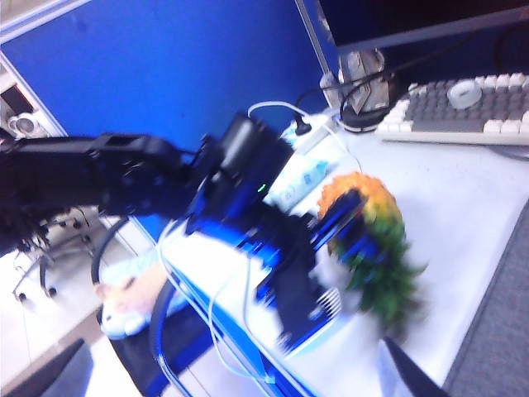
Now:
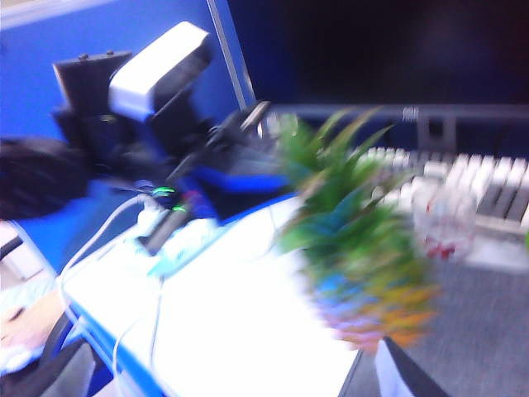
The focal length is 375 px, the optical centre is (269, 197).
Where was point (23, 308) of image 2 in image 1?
[134, 278]
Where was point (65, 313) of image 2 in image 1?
[168, 279]
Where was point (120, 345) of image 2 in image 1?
[215, 303]
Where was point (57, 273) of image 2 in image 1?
[156, 241]
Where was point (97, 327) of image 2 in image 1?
[195, 291]
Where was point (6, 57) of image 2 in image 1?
[86, 34]
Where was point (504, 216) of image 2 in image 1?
out of view
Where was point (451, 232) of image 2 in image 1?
out of view
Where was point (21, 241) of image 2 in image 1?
[129, 219]
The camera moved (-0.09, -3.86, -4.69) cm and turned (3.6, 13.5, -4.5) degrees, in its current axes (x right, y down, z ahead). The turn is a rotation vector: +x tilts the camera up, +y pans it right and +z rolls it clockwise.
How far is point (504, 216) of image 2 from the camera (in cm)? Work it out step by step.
Match in image 1: out of view, so can't triangulate
Depth ≈ 52.1 cm
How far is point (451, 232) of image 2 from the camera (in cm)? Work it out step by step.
Match in image 1: out of view, so can't triangulate
Depth ≈ 50.0 cm
